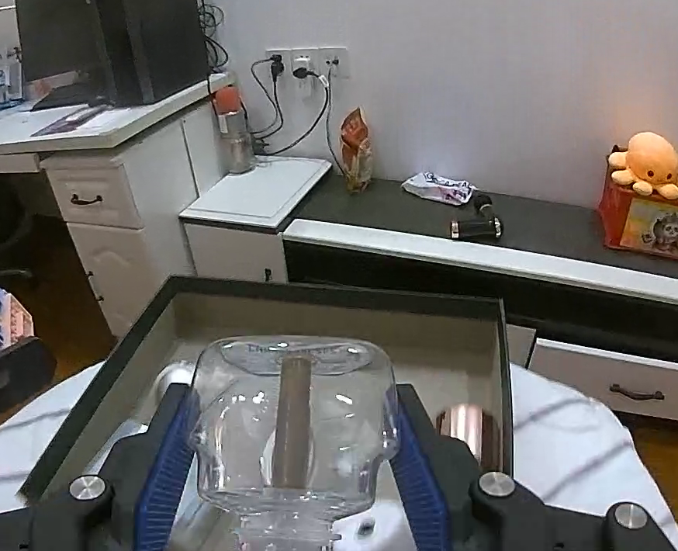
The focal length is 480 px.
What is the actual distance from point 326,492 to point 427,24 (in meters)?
1.255

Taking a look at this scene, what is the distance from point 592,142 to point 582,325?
0.502 meters

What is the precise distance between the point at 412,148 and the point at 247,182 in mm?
485

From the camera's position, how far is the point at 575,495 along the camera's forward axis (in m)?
0.265

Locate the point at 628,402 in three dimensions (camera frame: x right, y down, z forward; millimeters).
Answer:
(737, 312, 1016)

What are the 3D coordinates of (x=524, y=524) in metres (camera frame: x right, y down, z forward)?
(0.032, 0.041, 0.068)

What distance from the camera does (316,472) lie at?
10.1cm

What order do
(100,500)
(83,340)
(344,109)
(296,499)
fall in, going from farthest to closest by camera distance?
(83,340)
(344,109)
(296,499)
(100,500)

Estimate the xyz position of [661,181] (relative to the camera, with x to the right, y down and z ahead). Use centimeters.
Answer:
(75.8, -21.4, 91.7)

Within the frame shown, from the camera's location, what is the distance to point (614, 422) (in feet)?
1.047

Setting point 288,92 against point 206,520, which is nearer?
point 206,520

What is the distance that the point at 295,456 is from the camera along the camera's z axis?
103mm

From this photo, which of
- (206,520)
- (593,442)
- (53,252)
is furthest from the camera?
(53,252)

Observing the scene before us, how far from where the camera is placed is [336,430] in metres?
0.108

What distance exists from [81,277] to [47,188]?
58.3 cm

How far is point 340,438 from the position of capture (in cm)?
10.7

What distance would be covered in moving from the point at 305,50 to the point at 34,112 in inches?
39.67

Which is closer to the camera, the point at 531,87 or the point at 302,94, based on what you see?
the point at 531,87

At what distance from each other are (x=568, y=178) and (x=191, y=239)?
3.486 feet

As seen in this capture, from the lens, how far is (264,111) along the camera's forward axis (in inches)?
55.18

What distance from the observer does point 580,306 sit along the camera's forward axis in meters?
0.989

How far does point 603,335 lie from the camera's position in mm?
977

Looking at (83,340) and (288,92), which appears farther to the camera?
(83,340)
